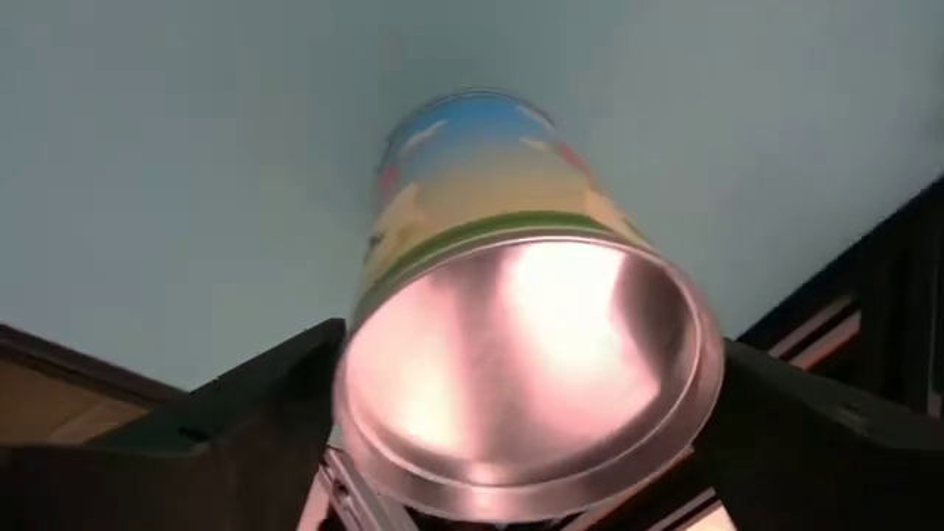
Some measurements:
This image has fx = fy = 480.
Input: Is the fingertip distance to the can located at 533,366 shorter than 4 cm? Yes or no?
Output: Yes
